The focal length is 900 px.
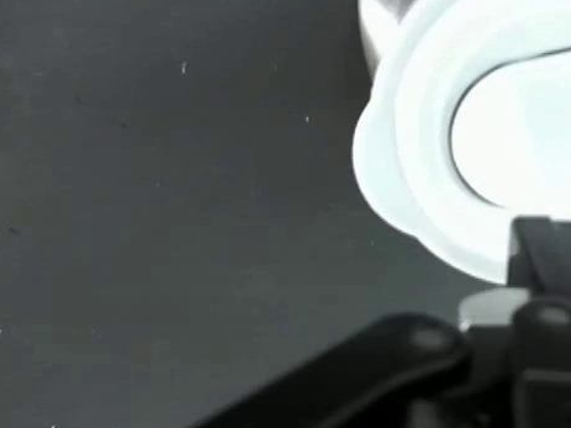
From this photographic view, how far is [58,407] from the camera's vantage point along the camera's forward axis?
0.542 meters

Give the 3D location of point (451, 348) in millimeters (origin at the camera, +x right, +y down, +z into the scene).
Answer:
(22, 18, 119)

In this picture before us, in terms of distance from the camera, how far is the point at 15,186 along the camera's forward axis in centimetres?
49.5

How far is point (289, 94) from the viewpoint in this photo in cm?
46.3

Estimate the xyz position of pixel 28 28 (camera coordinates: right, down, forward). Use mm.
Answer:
(-126, -92, 464)

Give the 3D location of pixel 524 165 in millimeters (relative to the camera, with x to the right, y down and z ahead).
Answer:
(56, -11, 207)

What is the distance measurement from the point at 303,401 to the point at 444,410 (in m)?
0.023

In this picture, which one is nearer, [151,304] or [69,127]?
[69,127]

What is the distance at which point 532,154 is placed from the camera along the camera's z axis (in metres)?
0.206

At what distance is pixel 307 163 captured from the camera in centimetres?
47.5

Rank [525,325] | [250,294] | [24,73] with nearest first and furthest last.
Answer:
[525,325], [24,73], [250,294]

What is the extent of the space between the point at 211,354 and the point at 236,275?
0.169 feet

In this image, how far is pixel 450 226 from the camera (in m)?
0.218

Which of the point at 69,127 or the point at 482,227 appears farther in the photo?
the point at 69,127

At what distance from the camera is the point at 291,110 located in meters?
0.466

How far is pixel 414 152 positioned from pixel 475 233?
0.026 meters

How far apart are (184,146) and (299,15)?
0.091 metres

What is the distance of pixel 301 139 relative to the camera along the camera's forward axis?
471 millimetres

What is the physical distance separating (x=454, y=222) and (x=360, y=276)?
0.921 ft

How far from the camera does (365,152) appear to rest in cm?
21.7

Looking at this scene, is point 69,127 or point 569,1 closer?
point 569,1

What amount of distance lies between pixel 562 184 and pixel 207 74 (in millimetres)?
283

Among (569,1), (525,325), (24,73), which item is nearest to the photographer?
(525,325)
